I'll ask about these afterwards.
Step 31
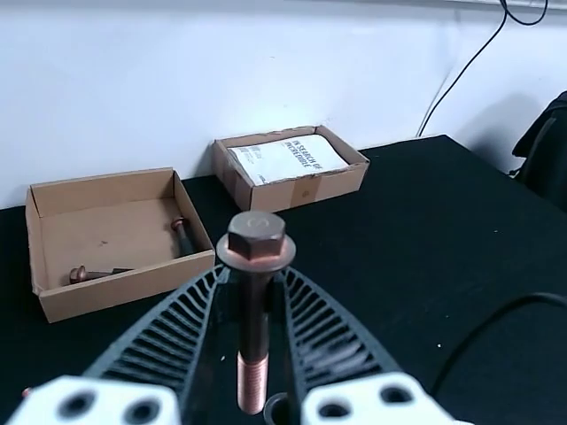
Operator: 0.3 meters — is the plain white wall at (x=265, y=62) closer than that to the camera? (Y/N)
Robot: N
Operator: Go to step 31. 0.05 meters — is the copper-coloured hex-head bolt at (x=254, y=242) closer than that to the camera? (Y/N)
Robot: N
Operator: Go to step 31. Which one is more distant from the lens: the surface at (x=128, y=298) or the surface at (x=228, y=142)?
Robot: The surface at (x=228, y=142)
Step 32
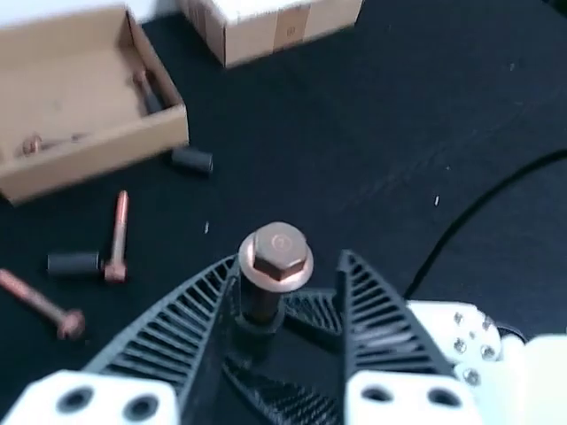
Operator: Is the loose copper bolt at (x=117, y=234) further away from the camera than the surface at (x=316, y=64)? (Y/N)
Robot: N
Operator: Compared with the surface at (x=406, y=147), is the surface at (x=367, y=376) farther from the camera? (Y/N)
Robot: N
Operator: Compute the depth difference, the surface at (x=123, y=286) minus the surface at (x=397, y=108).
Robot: -0.130 meters
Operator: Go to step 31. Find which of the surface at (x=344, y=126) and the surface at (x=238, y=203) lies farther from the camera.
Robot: The surface at (x=344, y=126)
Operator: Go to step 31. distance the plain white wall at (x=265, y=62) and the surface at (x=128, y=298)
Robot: 0.363 meters
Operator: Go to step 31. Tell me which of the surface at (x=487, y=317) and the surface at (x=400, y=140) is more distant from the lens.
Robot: The surface at (x=400, y=140)
